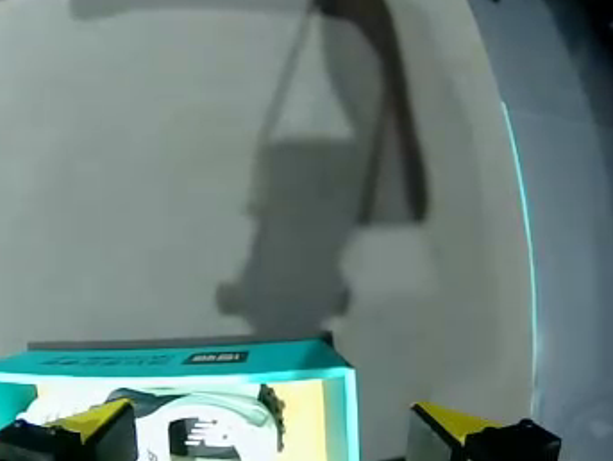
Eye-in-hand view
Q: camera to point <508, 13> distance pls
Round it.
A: About 152 cm
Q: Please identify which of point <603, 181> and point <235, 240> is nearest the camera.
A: Point <235, 240>
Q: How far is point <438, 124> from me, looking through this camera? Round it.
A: About 45 cm
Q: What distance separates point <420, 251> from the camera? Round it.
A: About 42 cm
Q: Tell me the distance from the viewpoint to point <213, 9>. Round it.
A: About 45 cm
